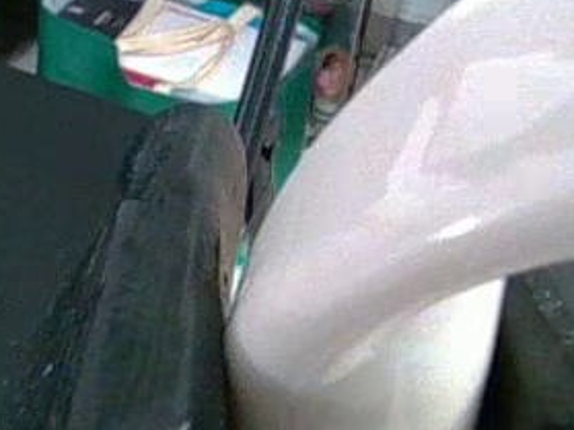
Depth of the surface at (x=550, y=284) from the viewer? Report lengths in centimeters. 6.8 cm.
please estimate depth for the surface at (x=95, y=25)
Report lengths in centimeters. 95.7 cm.
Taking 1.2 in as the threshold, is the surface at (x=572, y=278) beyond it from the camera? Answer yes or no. Yes.
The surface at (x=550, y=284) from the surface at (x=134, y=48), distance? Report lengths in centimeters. 91.8 cm.
